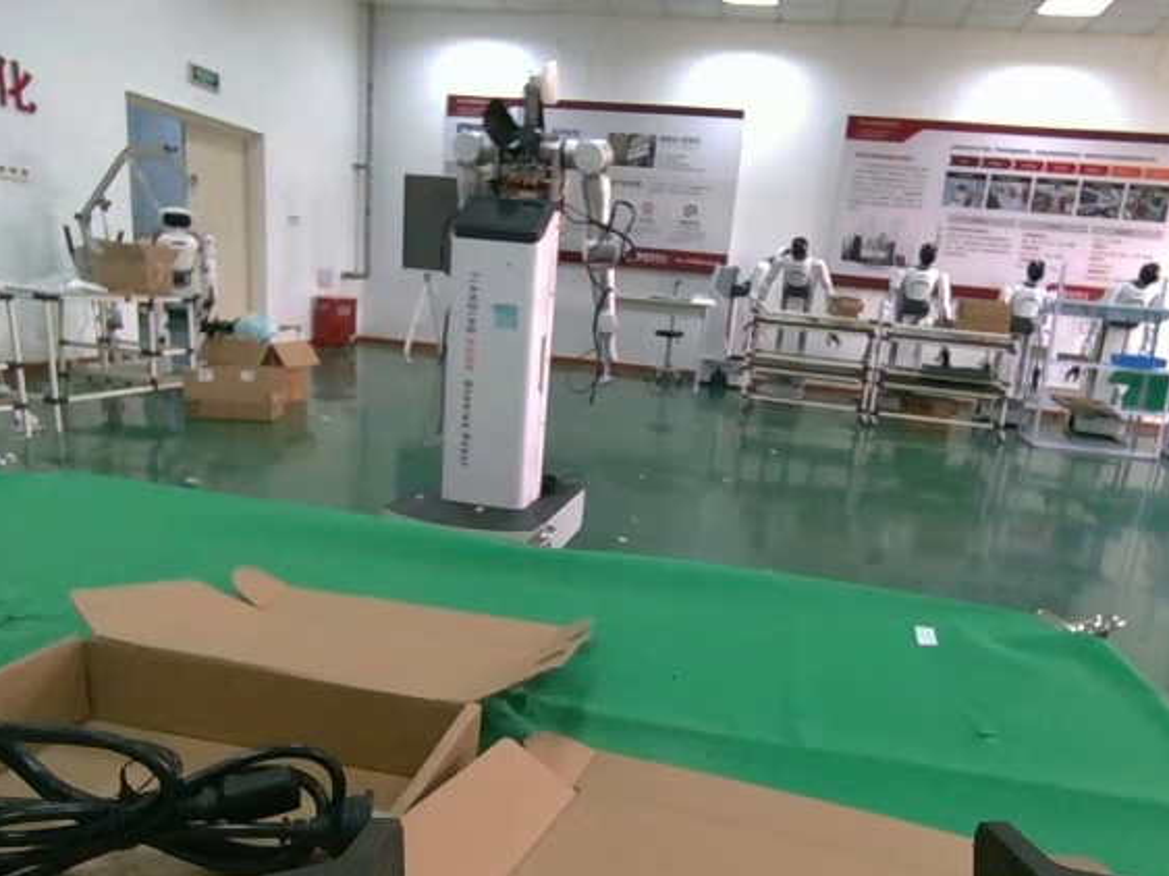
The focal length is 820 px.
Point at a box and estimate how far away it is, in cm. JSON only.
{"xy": [246, 378], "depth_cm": 482.9}
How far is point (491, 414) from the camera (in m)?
2.586
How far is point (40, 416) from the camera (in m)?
4.413
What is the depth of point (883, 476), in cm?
451.9
